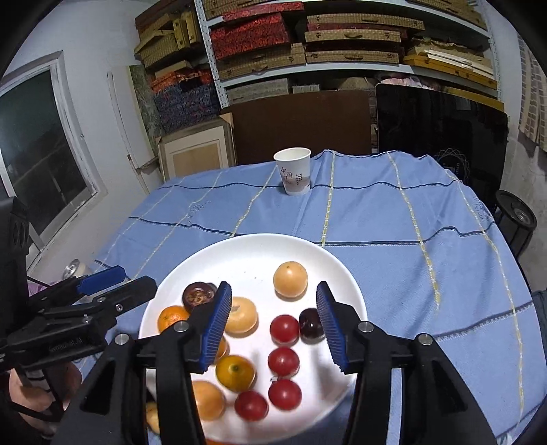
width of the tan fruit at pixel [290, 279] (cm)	3.9
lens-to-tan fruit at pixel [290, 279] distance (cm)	22.3
